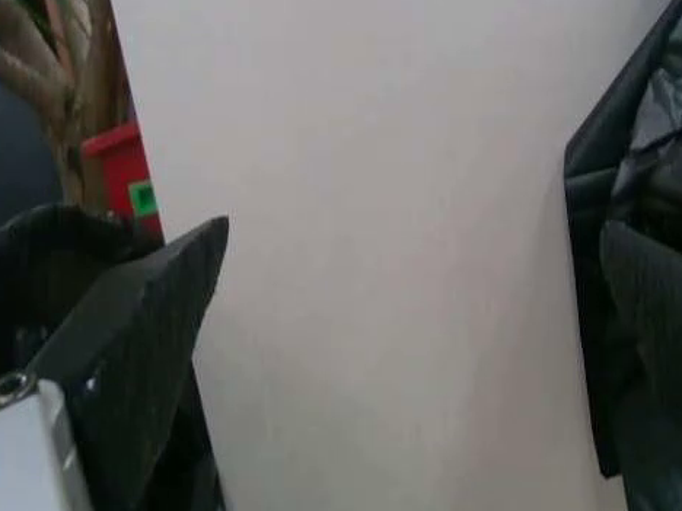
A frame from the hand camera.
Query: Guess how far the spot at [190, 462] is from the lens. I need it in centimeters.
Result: The scene depth at the spot at [190, 462] is 54.7 centimeters.
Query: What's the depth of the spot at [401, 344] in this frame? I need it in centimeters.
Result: The camera is separated from the spot at [401, 344] by 51.3 centimeters.
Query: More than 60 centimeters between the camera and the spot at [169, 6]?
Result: No.
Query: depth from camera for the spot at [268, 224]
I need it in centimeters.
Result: The spot at [268, 224] appears at a camera distance of 51.5 centimeters.
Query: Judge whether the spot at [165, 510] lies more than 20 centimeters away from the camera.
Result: Yes.
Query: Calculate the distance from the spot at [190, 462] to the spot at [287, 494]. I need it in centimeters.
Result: The distance of the spot at [190, 462] from the spot at [287, 494] is about 11.8 centimeters.
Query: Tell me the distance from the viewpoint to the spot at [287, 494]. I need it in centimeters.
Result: The camera sees the spot at [287, 494] at a depth of 57.9 centimeters.
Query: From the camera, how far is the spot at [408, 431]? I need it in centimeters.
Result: The range from the camera to the spot at [408, 431] is 53.2 centimeters.
